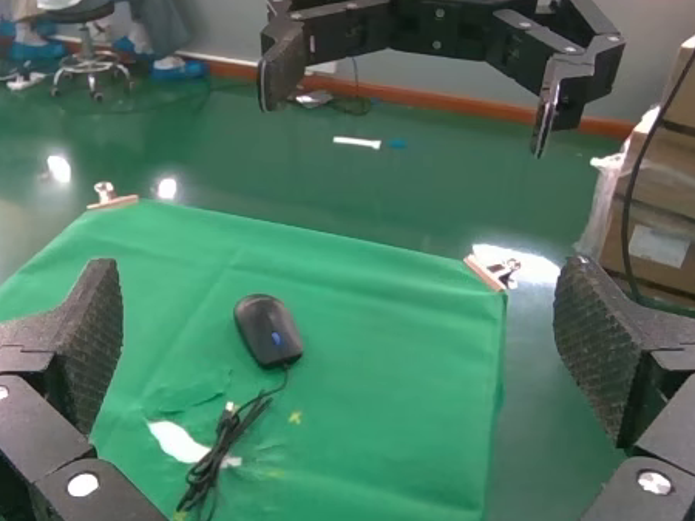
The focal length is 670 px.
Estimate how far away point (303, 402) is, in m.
0.679
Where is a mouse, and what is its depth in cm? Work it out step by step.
Location: (266, 326)
Opposite edges: (251, 295), (286, 365)
Size in pixels = √((286 - 251)² + (365 - 295)²) = 78 px
Actual size ≈ 8.7 cm
Depth = focal length × actual size / size in pixels = 670 × 8.7 / 78 = 74.7 cm
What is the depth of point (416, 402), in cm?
68.4
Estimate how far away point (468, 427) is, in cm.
66.1
